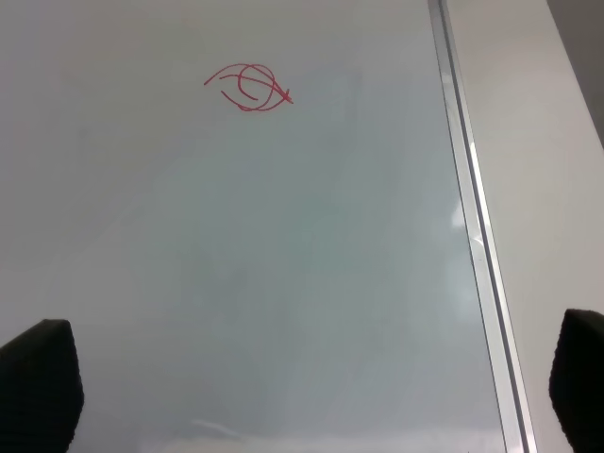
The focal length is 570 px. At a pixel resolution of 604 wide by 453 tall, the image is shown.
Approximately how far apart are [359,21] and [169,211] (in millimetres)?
267

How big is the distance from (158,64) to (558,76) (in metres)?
0.367

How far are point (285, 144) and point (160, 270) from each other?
0.145 m

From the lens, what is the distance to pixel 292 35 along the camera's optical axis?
535 mm

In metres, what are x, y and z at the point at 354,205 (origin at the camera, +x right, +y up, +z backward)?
(0.042, 0.019, -0.441)

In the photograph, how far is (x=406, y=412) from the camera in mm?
356

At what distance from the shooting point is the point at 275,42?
53.0cm

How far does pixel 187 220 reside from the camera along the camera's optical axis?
1.420ft

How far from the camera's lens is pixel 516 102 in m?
0.512

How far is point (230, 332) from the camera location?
38.7cm

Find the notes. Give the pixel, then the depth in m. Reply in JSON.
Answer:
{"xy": [250, 87], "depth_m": 0.500}

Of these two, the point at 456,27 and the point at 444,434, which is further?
the point at 456,27

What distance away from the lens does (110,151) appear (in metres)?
0.464

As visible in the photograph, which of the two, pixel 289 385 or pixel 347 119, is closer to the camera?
pixel 289 385

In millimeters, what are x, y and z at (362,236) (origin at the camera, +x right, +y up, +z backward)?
(47, -5, -427)

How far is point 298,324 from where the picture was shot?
0.390 metres

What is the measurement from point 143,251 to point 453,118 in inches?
10.93

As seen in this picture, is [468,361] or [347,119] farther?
[347,119]
